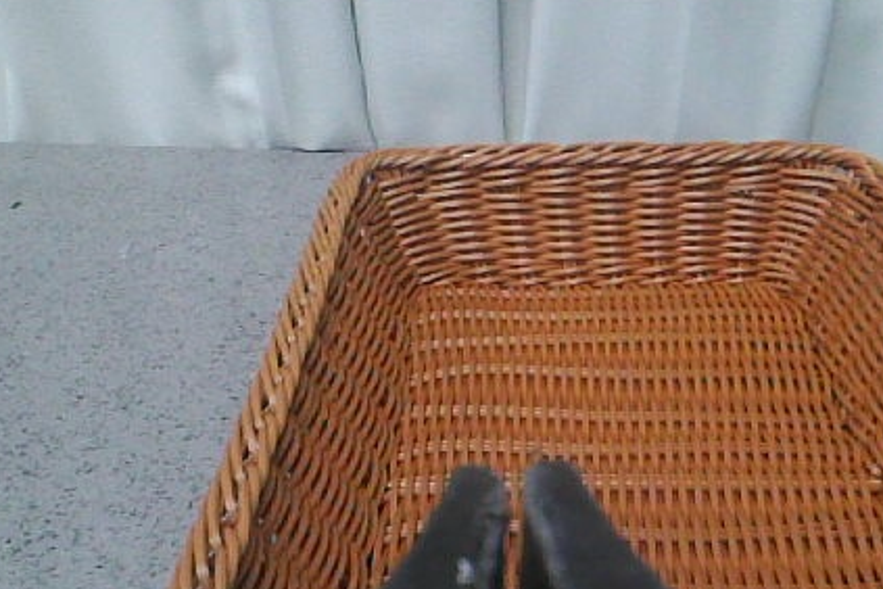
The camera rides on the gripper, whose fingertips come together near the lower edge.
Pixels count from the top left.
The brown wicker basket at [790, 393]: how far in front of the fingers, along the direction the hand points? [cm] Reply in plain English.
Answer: Along where the gripper points, the separation between its tips and the brown wicker basket at [790, 393] is 25.9 cm.
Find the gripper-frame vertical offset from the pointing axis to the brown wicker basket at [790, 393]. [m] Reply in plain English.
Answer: In the tool frame, the vertical correction needed to align with the brown wicker basket at [790, 393] is 0.102 m down.
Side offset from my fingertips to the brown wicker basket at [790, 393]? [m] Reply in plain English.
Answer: Measured sideways from the fingers, the position of the brown wicker basket at [790, 393] is 0.111 m to the right.
